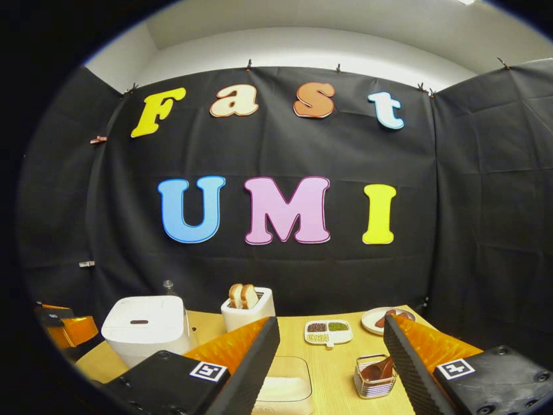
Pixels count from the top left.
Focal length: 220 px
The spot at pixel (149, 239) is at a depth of 837 mm.
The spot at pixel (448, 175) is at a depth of 848 mm.
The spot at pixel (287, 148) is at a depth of 899 mm.
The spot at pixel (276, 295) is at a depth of 844 mm.
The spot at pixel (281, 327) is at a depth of 648 mm.
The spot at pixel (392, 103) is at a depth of 965 mm.
